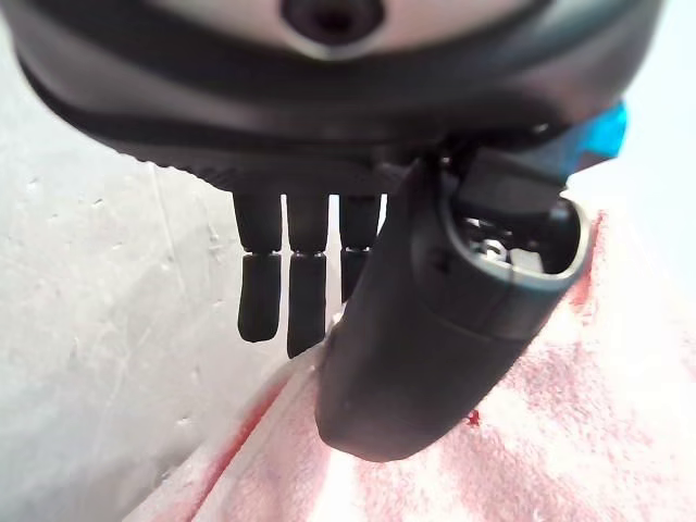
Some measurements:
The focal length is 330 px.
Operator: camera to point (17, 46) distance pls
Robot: 5.0 centimeters.
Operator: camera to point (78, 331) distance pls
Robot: 17.4 centimeters.
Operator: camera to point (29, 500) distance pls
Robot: 17.4 centimeters.
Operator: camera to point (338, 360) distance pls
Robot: 9.3 centimeters.
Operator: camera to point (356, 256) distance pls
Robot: 13.4 centimeters.
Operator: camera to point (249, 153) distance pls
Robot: 6.3 centimeters.
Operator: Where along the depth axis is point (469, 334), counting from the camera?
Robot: 6.1 centimeters.
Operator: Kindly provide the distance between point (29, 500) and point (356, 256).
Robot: 22.6 centimeters.
